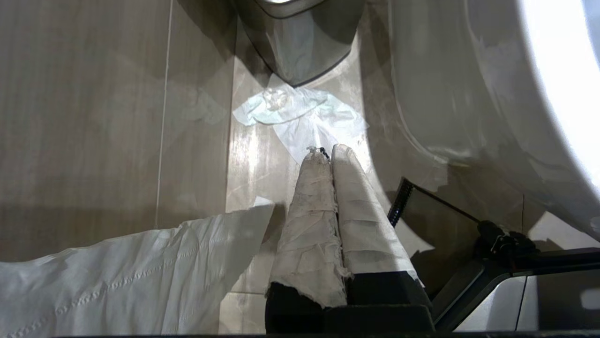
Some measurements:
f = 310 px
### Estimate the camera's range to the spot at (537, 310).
36.4 centimeters

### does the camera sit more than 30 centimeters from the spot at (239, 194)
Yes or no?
yes

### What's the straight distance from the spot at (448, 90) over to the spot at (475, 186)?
26.6 centimeters

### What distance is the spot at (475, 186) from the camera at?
61.1 centimeters

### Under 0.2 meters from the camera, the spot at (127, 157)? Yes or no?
no

